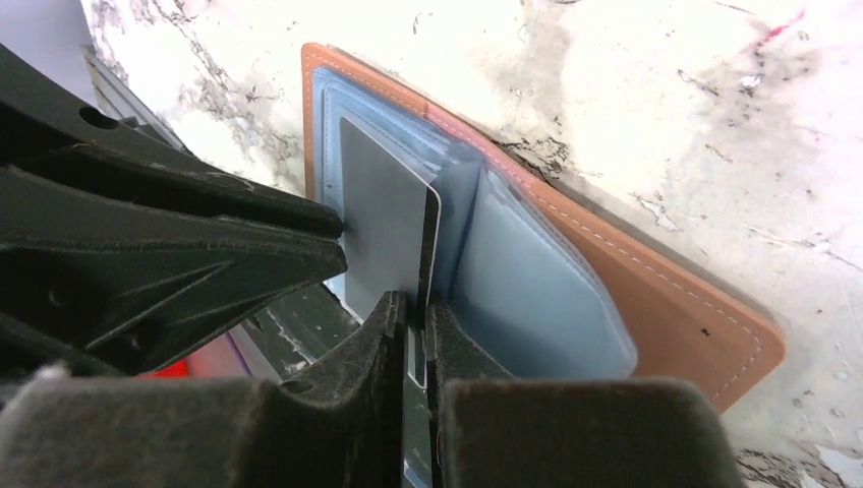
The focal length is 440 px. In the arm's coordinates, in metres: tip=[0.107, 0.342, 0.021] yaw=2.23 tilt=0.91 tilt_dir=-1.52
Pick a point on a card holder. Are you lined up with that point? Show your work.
Card holder: pixel (516, 282)
Going straight down, the gripper lands at: (440, 292)
Offset right in the image ≈ 0.038 m
Offset up in the image ≈ 0.021 m
Image right, in the arm's axes = (cos(yaw), sin(yaw)) = (cos(2.23), sin(2.23)) = (-0.612, 0.790)
Image up, in the arm's axes = (-sin(yaw), cos(yaw)) = (-0.790, -0.612)
Move = offset right · image right + offset up · image up = 0.038 · (-0.612, 0.790) + 0.021 · (-0.790, -0.612) = (-0.040, 0.017) m
Goal = tip + move = (0.107, 0.342) + (-0.040, 0.017) = (0.067, 0.359) m
Distance to move = √((-0.040)² + 0.017²) = 0.043 m
Lined up (within 0.02 m)? 0.043 ≥ 0.02, so no
